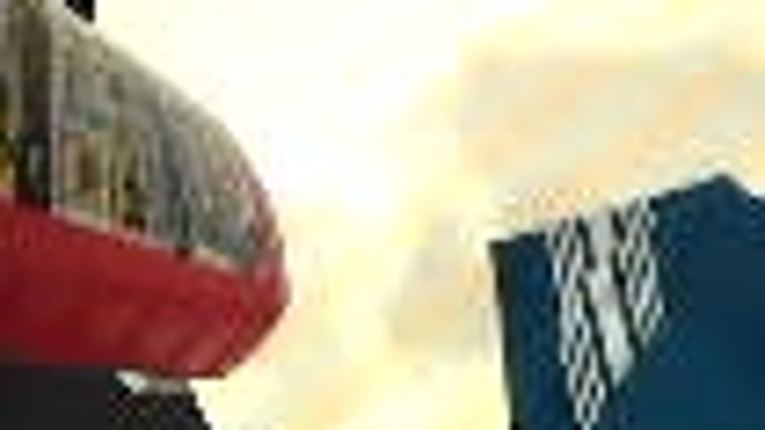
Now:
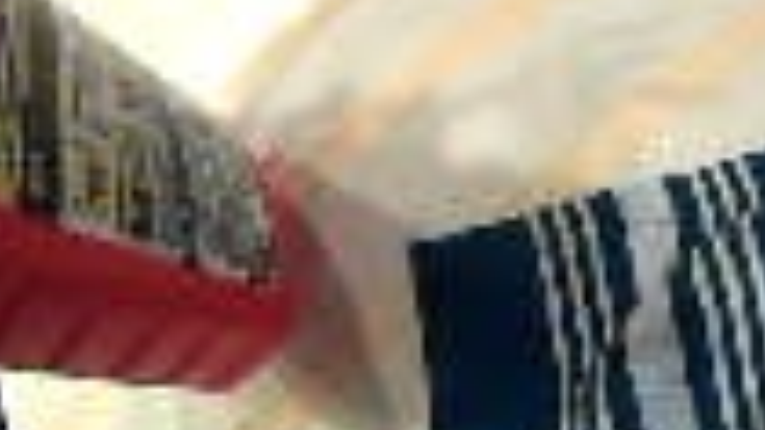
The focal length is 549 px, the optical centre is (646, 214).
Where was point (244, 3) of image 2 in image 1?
[365, 105]
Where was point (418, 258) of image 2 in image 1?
[493, 251]
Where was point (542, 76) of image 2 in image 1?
[549, 159]
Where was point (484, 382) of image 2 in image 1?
[527, 306]
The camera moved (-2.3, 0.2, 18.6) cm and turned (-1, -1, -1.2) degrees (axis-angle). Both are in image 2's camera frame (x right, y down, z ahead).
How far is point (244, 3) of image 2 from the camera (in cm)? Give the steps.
Same point in image 1: (365, 105)
Lens distortion: too large to triangulate
Estimated depth ≈ 20.7 cm
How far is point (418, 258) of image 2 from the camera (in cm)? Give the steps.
Same point in image 1: (493, 251)
Lens distortion: too large to triangulate
Estimated depth ≈ 15.9 cm
